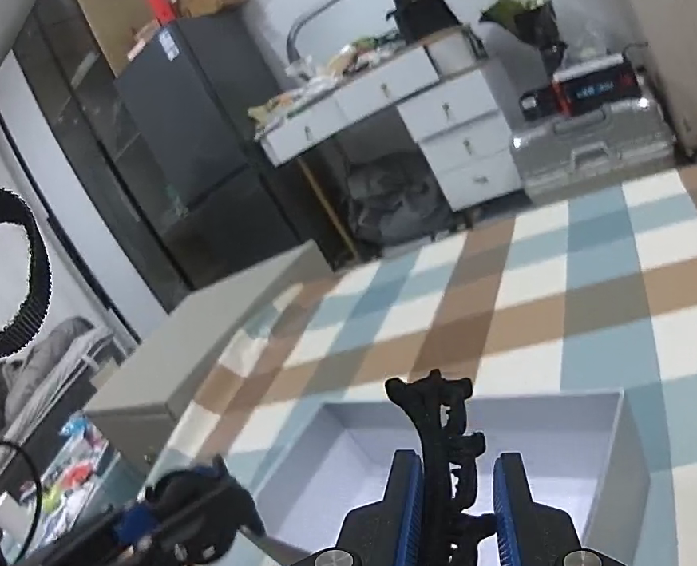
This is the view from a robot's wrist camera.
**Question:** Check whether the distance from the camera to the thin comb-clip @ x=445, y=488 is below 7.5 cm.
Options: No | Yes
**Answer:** No

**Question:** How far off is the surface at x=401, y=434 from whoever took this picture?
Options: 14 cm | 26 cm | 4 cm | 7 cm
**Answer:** 26 cm

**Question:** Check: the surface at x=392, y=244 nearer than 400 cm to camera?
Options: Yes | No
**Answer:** Yes

